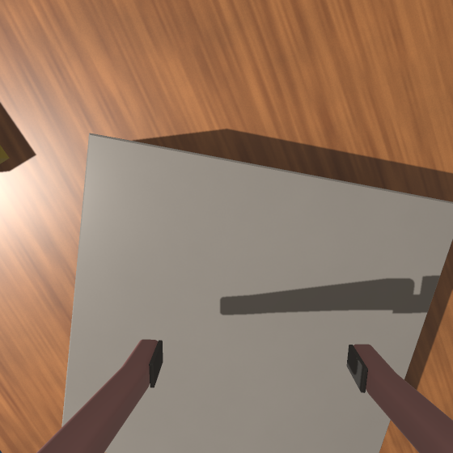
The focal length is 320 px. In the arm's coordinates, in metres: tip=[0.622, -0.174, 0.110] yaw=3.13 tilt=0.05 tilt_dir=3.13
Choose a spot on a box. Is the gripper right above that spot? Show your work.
Box: at (246, 298)
Spot straight below the gripper: (245, 309)
Error right in the picture ~ 0.001 m
Error up in the picture ~ 0.006 m
Picture right, in the arm's axes = (cos(yaw), sin(yaw)) = (cos(3.13), sin(3.13)) = (-1.000, 0.012)
Picture up, in the arm's axes = (-sin(yaw), cos(yaw)) = (-0.012, -1.000)
Move = error right * picture right + error up * picture up = 0.001 * (-1.000, 0.012) + 0.006 * (-0.012, -1.000) = (-0.001, -0.006) m
Target = tip + move = (0.622, -0.174) + (-0.001, -0.006) = (0.621, -0.180) m
Distance to move = sqrt((-0.001)**2 + (-0.006)**2) = 0.006 m
Lined up (within 0.02 m)? 0.006 < 0.02, so yes
